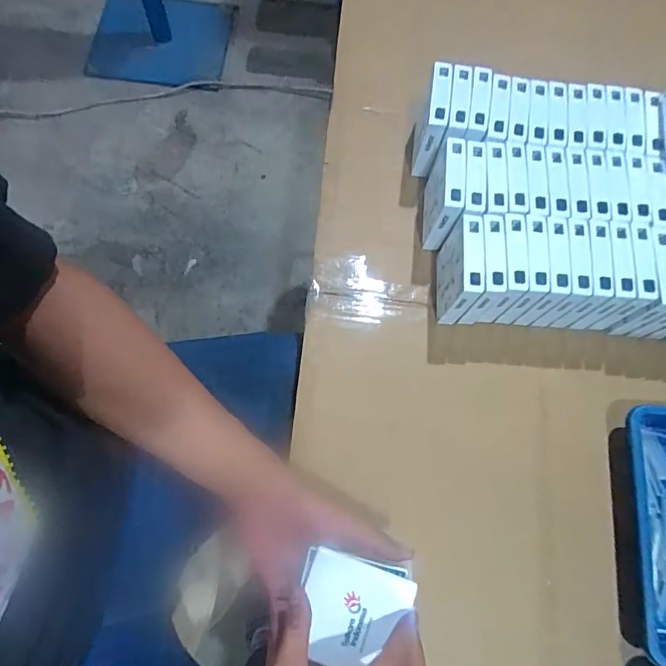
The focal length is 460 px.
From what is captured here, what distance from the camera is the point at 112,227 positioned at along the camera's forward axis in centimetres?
143.3

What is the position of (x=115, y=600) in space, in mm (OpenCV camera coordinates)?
(-179, 220, 352)

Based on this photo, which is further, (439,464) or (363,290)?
(363,290)

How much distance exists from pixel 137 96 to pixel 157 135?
0.151 metres

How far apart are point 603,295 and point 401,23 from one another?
558 millimetres

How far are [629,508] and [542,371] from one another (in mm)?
161

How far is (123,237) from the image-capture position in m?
1.421

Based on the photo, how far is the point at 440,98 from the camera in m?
0.543

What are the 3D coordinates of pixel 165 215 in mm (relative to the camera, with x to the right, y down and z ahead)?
(-522, -360, 1443)

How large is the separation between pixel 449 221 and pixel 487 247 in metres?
0.057

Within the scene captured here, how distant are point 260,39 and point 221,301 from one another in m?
0.994

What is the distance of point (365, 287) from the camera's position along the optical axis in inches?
21.80

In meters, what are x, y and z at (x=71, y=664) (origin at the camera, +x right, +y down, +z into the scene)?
(-0.196, 0.249, 0.316)

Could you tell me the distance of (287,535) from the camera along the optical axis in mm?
391

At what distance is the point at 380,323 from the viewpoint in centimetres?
53.9

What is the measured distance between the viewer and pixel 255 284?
4.521 ft

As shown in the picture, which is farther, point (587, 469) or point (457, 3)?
point (457, 3)

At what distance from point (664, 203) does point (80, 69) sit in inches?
72.31

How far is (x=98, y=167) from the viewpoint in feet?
4.833

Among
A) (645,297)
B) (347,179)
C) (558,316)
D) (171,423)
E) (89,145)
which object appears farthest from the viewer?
(89,145)

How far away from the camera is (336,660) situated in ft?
1.134

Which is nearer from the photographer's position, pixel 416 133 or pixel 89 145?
pixel 416 133

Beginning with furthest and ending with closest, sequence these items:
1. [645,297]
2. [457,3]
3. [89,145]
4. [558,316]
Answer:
[89,145] → [457,3] → [558,316] → [645,297]
